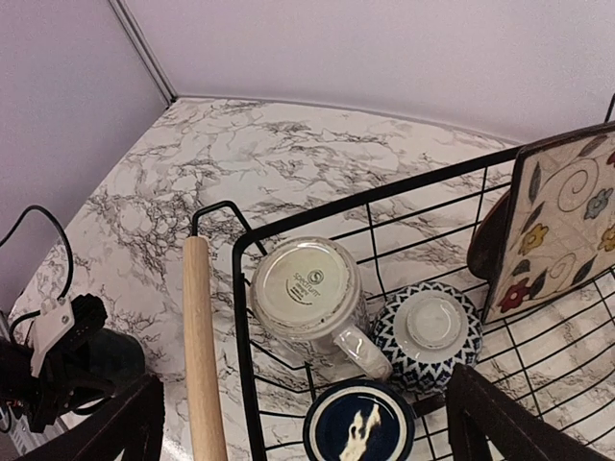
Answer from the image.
### Reading the photo right to left like a line of Arabic text, do you come to the blue-and-white bowl at column 428, row 330 before or after the photo's centre?
Before.

### Between saying the blue-and-white bowl at column 428, row 330 is on the photo's right and saying it is on the photo's left, which is accurate, the second or the first?
The first.

